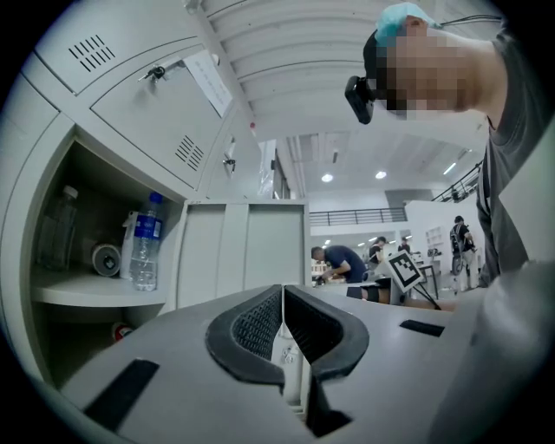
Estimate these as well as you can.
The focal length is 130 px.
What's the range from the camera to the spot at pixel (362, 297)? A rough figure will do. 7 in
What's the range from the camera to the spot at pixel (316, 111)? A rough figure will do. 46 in
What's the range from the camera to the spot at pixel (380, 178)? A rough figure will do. 197 in
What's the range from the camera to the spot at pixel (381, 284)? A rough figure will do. 7 in
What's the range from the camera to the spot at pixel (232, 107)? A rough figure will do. 15 in
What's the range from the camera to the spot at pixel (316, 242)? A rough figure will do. 250 in
